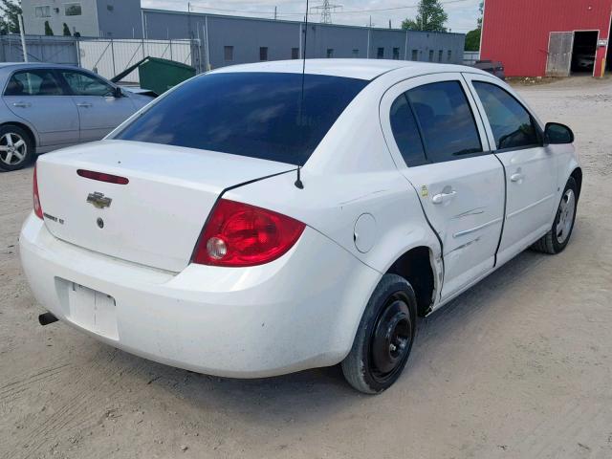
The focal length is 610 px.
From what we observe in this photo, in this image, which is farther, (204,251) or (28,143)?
(28,143)

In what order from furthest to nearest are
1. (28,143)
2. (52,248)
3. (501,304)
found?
(28,143) > (501,304) > (52,248)

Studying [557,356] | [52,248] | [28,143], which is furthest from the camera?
[28,143]

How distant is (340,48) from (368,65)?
1872 inches

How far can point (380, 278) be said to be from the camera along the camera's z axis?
9.11 ft

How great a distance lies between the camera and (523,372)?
130 inches

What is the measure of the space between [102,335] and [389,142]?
5.37ft

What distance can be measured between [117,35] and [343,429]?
5188 cm

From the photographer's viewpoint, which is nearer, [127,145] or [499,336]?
[127,145]

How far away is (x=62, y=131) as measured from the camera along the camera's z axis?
356 inches

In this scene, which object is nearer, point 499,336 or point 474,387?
point 474,387

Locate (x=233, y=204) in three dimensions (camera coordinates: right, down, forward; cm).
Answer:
(-29, -10, 241)

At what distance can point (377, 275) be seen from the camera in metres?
2.75

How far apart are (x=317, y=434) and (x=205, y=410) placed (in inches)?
22.7

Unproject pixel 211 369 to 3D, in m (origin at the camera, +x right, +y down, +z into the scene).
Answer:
(-0.39, 0.58, 2.49)

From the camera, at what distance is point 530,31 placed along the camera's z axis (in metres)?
36.3

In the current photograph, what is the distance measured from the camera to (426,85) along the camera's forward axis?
3.46 meters

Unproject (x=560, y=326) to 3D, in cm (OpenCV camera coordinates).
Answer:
(163, 62, 388)

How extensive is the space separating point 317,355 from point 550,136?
2.90 meters

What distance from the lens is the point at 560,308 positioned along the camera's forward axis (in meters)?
4.15

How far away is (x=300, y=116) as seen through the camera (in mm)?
2967

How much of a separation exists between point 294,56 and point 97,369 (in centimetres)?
4600

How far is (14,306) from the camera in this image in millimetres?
4059
